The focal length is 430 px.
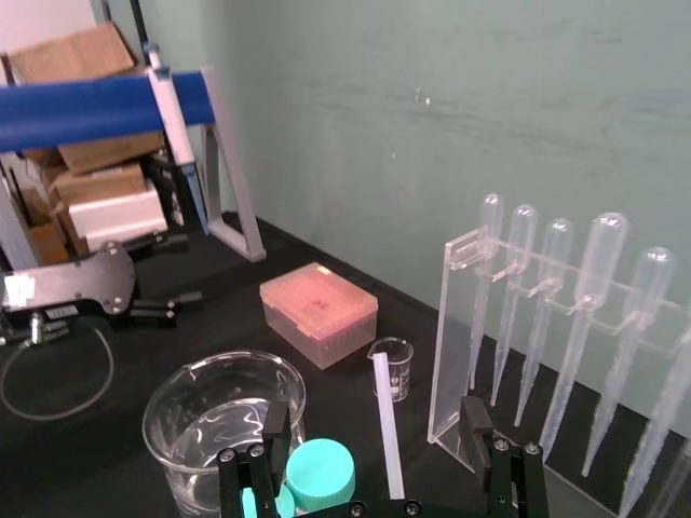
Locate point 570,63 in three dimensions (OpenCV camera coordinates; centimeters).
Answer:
(29.2, -26.9, 55.7)

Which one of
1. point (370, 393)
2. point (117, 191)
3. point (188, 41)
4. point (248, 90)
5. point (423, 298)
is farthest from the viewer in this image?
point (117, 191)

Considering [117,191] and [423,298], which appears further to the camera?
[117,191]

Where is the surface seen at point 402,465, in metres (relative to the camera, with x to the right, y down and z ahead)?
(0.043, 0.164, 0.346)

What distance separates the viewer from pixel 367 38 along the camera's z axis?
80.5 cm

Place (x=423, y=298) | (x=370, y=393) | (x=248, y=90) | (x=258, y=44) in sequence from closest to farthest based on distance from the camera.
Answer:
(x=370, y=393), (x=423, y=298), (x=258, y=44), (x=248, y=90)

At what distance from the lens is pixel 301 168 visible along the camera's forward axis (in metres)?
1.14

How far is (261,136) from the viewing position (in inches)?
48.64

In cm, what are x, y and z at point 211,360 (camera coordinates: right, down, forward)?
(-9.5, 6.5, 29.0)

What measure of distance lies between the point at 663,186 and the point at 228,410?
0.57 metres

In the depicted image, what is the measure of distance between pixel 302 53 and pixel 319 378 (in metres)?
0.81

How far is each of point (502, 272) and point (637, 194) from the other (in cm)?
42.0

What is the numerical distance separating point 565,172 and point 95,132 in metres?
0.63

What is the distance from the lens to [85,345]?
0.49m

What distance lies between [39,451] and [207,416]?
0.20 metres

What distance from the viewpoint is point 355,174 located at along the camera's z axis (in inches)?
38.45

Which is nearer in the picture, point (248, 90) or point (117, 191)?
point (248, 90)

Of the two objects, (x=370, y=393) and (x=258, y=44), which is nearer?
(x=370, y=393)

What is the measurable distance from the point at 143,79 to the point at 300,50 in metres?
0.53

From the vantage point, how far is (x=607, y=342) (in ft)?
2.12

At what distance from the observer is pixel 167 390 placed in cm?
26.9

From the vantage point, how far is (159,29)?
5.015 feet

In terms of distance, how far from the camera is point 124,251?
0.39 m
